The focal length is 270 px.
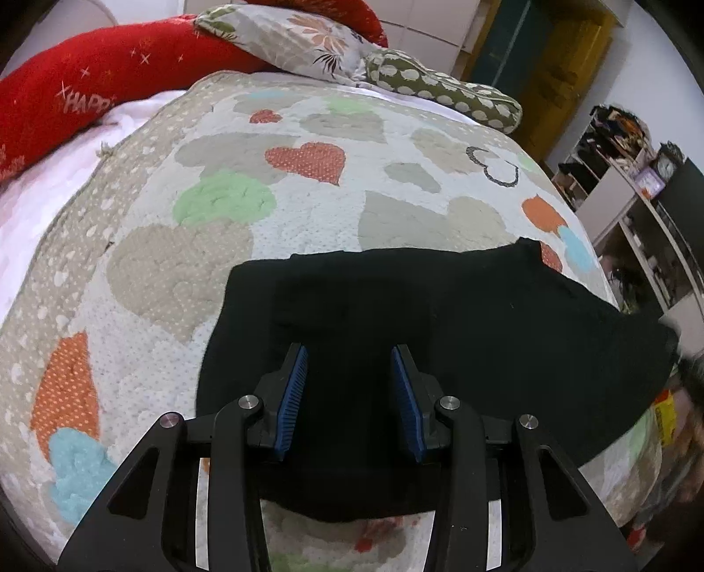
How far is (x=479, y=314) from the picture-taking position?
0.170 metres

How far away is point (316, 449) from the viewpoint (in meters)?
0.109

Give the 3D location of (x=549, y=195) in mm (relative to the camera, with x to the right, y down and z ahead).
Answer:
(384, -177, 389)

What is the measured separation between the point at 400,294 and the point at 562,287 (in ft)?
0.621

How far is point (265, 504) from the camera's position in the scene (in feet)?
0.349

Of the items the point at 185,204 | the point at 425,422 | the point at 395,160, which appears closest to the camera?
the point at 425,422

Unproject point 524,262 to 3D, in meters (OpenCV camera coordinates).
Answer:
(0.166, -0.025, 0.217)

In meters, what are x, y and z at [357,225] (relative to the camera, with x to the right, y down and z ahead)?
(0.008, -0.055, 0.232)

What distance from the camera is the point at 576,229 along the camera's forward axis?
0.348 meters

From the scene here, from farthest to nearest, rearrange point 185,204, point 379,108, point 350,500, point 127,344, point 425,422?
point 379,108
point 185,204
point 127,344
point 350,500
point 425,422

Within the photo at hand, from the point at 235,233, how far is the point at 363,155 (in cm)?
19.3

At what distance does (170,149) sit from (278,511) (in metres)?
0.371

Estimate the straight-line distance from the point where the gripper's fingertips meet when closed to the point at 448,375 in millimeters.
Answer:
61

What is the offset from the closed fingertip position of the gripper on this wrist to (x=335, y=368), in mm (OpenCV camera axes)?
(-6, 7, 4)

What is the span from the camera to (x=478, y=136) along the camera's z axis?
0.478 m

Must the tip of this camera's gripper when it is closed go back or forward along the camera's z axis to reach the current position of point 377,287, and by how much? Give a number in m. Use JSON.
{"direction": "forward", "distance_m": 0.036}

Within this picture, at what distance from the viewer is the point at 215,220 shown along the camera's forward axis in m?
0.205

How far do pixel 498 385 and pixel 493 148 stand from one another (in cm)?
51.8

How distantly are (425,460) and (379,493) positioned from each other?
2.44 inches

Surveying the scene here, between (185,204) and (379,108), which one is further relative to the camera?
(379,108)

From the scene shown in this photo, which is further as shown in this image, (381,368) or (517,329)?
(517,329)

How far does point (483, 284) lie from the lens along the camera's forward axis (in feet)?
0.617

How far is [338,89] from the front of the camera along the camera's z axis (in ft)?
1.503

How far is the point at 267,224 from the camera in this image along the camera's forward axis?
8.38 inches

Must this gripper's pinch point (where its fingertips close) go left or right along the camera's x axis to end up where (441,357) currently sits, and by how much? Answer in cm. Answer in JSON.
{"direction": "right", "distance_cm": 5.4}

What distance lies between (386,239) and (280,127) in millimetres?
231

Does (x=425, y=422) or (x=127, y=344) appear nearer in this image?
(x=425, y=422)
